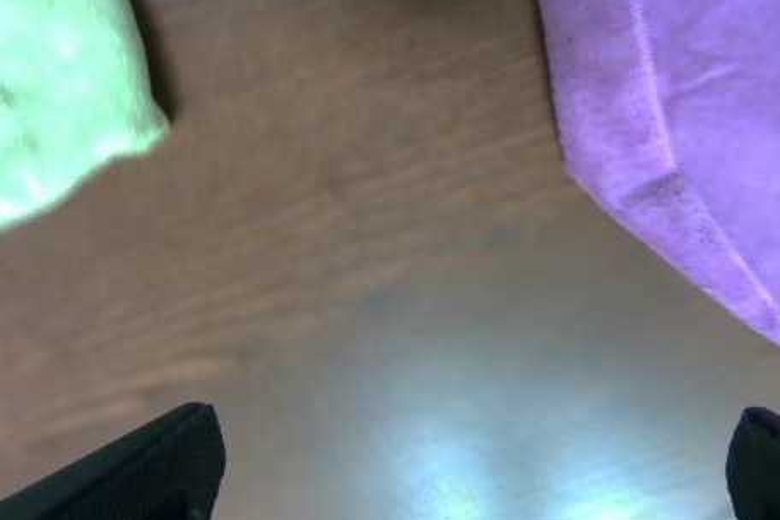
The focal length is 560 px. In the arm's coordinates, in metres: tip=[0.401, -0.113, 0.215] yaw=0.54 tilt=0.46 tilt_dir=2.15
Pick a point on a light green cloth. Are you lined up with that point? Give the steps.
Light green cloth: pixel (21, 84)
Going straight down, the gripper lands at: (475, 298)
Gap right in the image ~ -0.239 m
Gap up in the image ~ 0.112 m
Image right, in the arm's axes = (cos(yaw), sin(yaw)) = (cos(0.54), sin(0.54)) = (0.858, 0.514)
Image up, in the arm's axes = (-sin(yaw), cos(yaw)) = (-0.514, 0.858)
Move = gap right * image right + gap up * image up = -0.239 * (0.858, 0.514) + 0.112 * (-0.514, 0.858) = (-0.263, -0.027) m
New position = tip + move = (0.401, -0.113) + (-0.263, -0.027) = (0.138, -0.140) m
Length of the move = sqrt((-0.263)**2 + (-0.027)**2) = 0.264 m
Lined up (within 0.02 m)? 0.264 >= 0.02, so no
